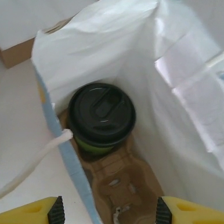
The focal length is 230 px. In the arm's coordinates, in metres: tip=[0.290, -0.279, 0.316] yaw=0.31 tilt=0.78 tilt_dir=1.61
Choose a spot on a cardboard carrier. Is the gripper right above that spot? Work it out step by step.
Cardboard carrier: pixel (123, 184)
Where the gripper would land: (92, 203)
Error right in the image ≈ 0.092 m
Error up in the image ≈ 0.019 m
Image right, in the arm's axes = (cos(yaw), sin(yaw)) = (cos(0.31), sin(0.31)) = (0.952, 0.305)
Image up, in the arm's axes = (-sin(yaw), cos(yaw)) = (-0.305, 0.952)
Move = error right × image right + error up × image up = 0.092 × (0.952, 0.305) + 0.019 × (-0.305, 0.952) = (0.082, 0.046) m
Target = tip + move = (0.290, -0.279) + (0.082, 0.046) = (0.372, -0.233) m
Distance to move = √(0.082² + 0.046²) = 0.094 m
Lined up (within 0.02 m)? 0.094 ≥ 0.02, so no
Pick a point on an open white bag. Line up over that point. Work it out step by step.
Open white bag: pixel (192, 59)
Where the gripper would land: (92, 203)
Error right in the image ≈ 0.086 m
Error up in the image ≈ 0.112 m
Image right, in the arm's axes = (cos(yaw), sin(yaw)) = (cos(0.31), sin(0.31)) = (0.952, 0.305)
Image up, in the arm's axes = (-sin(yaw), cos(yaw)) = (-0.305, 0.952)
Move = error right × image right + error up × image up = 0.086 × (0.952, 0.305) + 0.112 × (-0.305, 0.952) = (0.048, 0.133) m
Target = tip + move = (0.290, -0.279) + (0.048, 0.133) = (0.338, -0.146) m
Distance to move = √(0.048² + 0.133²) = 0.141 m
Lined up to begin with (within 0.02 m)? 0.141 ≥ 0.02, so no
